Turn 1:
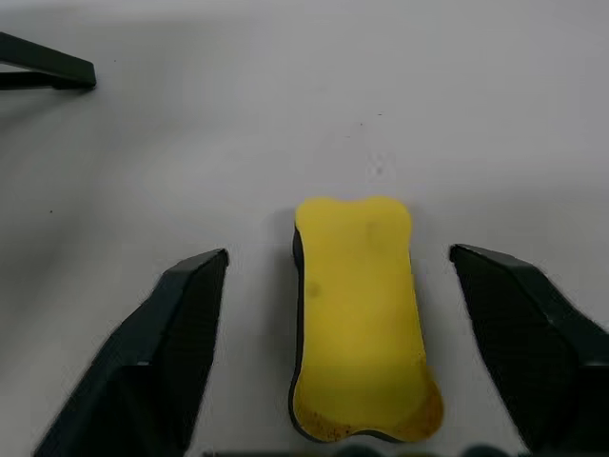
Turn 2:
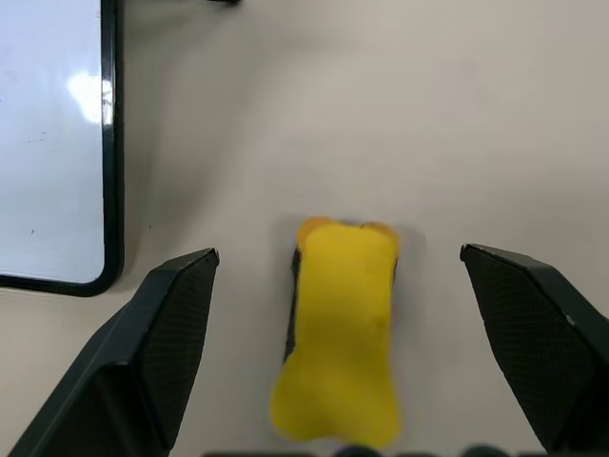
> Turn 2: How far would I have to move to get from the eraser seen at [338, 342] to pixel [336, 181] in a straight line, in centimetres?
Looks like 7cm.
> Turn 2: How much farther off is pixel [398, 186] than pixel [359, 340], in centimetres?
Pixel [398, 186] sits 4cm further back.
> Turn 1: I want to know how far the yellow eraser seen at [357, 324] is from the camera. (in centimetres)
10cm or so.
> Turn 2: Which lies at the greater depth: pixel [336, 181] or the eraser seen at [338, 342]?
The farther one is pixel [336, 181].
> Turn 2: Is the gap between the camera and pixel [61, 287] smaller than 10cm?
no
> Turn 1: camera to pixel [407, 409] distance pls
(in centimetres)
Approximately 9cm.
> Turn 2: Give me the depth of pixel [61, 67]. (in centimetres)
Roughly 13cm from the viewpoint.
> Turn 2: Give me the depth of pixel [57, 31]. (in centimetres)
Its depth is about 13cm.
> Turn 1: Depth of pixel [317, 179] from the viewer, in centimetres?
I'd estimate 15cm.
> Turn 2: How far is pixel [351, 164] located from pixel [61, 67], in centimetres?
Somewhere around 11cm.
